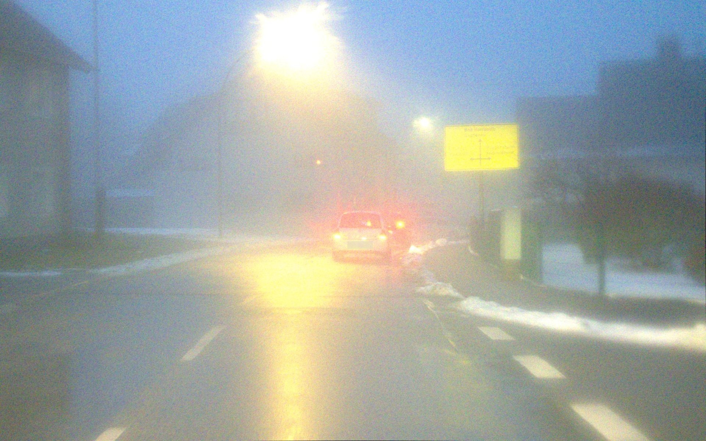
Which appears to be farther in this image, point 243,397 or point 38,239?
point 38,239

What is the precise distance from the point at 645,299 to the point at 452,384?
29.6 m

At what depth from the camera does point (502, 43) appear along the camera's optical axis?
4626cm

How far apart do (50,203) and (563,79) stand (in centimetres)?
1974

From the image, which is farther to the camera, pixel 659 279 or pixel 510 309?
pixel 659 279

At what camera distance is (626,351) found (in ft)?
40.8

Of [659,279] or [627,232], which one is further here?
[627,232]

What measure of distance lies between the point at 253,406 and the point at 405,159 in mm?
38271

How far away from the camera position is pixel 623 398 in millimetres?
9645

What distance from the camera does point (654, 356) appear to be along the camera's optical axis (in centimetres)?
1206

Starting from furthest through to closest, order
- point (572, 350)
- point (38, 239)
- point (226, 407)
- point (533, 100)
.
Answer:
point (533, 100), point (38, 239), point (572, 350), point (226, 407)

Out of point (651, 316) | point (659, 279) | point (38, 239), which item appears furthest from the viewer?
point (38, 239)

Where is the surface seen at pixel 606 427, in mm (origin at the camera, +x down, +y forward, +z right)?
(1388, 8338, 1690)

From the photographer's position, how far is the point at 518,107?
46.4 meters

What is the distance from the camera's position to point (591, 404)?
9249mm

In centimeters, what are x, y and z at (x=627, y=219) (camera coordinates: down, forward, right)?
(6, 2341, 513)

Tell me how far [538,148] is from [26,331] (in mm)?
34071

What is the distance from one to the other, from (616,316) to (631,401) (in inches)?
239

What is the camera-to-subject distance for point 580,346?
504 inches

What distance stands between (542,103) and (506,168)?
107 inches

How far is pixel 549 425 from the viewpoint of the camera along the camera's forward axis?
27.6 ft

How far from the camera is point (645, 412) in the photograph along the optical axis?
9034mm

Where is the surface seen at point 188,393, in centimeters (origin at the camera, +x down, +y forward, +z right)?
(133, 953, -123)
